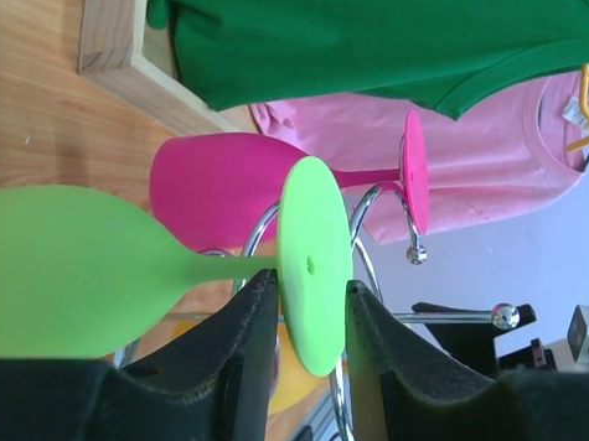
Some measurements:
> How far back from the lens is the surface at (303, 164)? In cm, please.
Depth: 15.7 centimeters.
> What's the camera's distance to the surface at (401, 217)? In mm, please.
Estimated at 778 millimeters.
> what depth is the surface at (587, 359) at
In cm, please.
Maybe 41.6 centimeters.
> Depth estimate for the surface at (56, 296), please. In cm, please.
It's roughly 17.6 centimeters from the lens.
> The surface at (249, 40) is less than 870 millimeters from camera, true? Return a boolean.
True
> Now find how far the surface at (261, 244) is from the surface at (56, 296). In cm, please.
Looks like 11.1 centimeters.
